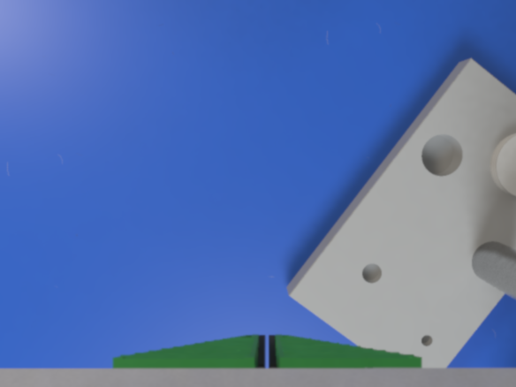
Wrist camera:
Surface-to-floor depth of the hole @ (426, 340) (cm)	0.5
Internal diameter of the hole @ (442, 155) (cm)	2.5
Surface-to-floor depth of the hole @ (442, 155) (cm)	1.3
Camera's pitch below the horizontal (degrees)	83
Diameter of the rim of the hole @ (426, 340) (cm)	0.7
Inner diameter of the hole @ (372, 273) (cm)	1.2
